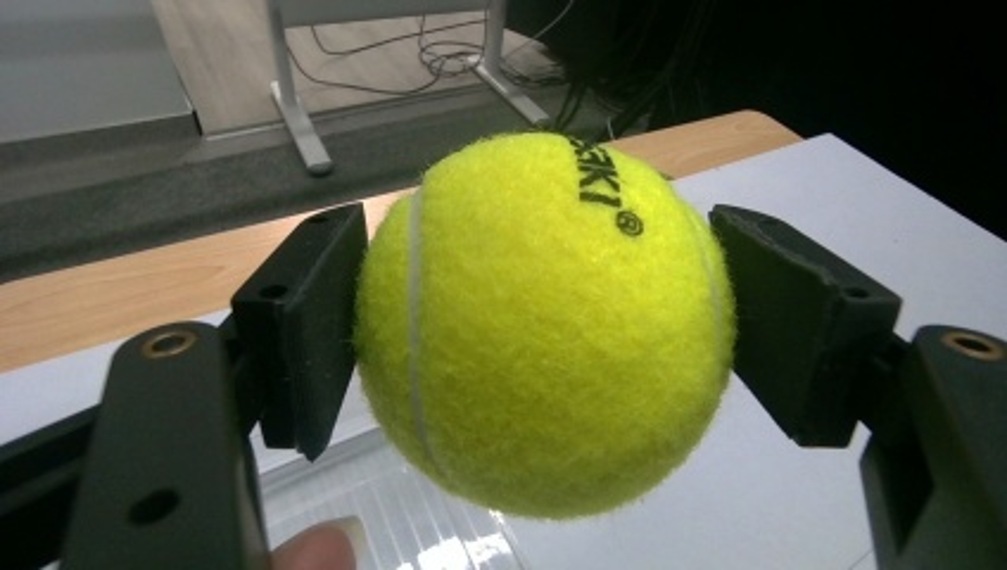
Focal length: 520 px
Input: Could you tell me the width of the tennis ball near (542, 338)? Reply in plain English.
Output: The tennis ball near (542, 338): about 66 mm.
